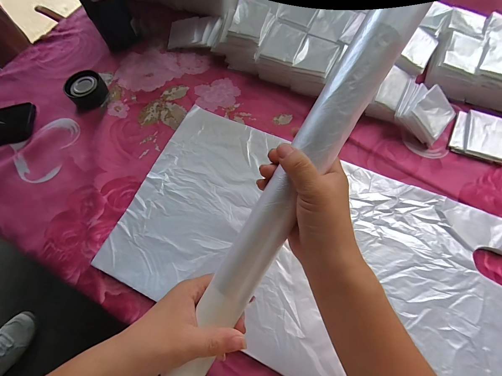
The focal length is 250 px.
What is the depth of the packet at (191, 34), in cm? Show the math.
Opposite edges: (169, 33), (218, 32)
Real size ~ 10.5 cm
Apparent size = sqrt((218 - 169)**2 + (33 - 32)**2) = 49 px
Depth = focal length * real size / apparent size = 250 * 10.5 / 49 = 53.6 cm
